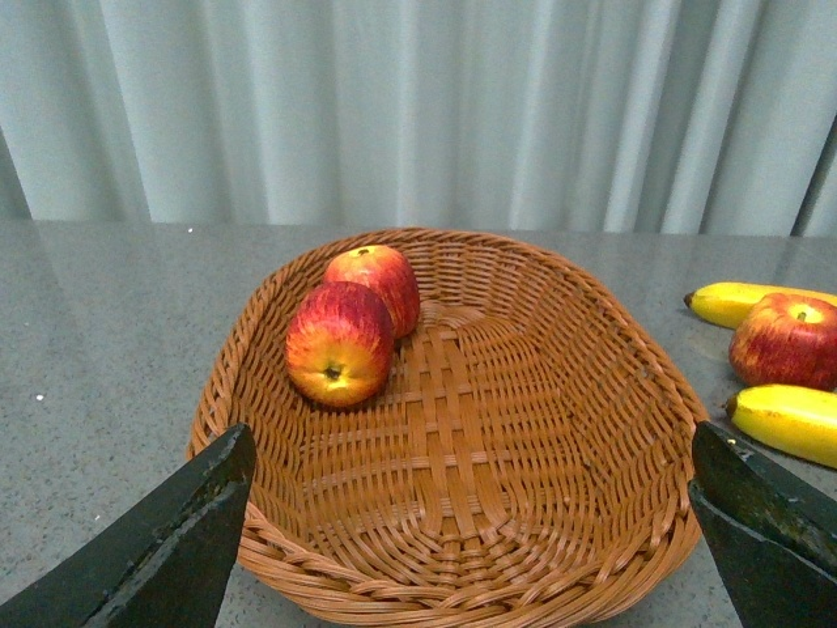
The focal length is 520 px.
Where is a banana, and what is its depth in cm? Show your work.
Location: (786, 418)
Edges: (778, 450), (791, 387)
Span in pixels = sqrt((791 - 778)^2 + (450 - 387)^2) = 64 px
Real span: about 3.8 cm
Distance = focal length * real span / span in pixels = 520 * 3.8 / 64 = 30.9 cm
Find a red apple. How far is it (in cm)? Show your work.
Location: (338, 340)
Edges: (339, 283), (339, 407)
Span in pixels = 407 - 283 = 124 px
Real span: about 7.4 cm
Distance = focal length * real span / span in pixels = 520 * 7.4 / 124 = 31.0 cm
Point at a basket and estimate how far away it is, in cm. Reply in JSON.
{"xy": [504, 489], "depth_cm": 26.9}
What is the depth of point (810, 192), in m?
0.622
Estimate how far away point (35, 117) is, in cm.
59.8
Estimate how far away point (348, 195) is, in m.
0.678
